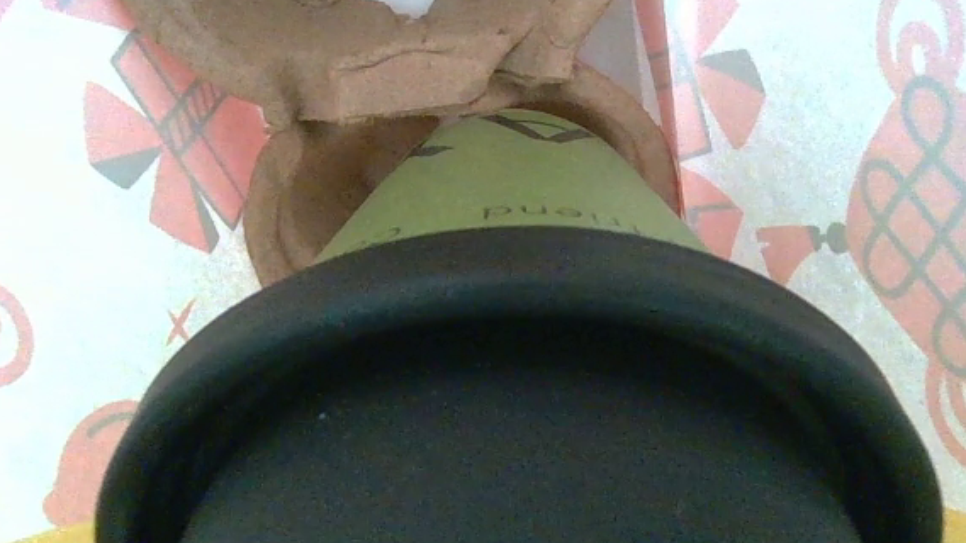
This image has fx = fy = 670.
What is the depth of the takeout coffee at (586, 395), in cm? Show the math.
Real size ~ 7.0 cm
Opposite edges: (145, 395), (892, 395)
Size in pixels = 892 - 145 = 747 px
Distance from the camera = focal length * real size / size in pixels = 670 * 7.0 / 747 = 6.3 cm
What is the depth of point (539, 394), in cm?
5.7
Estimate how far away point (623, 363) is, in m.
0.060
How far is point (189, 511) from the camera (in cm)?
7.2
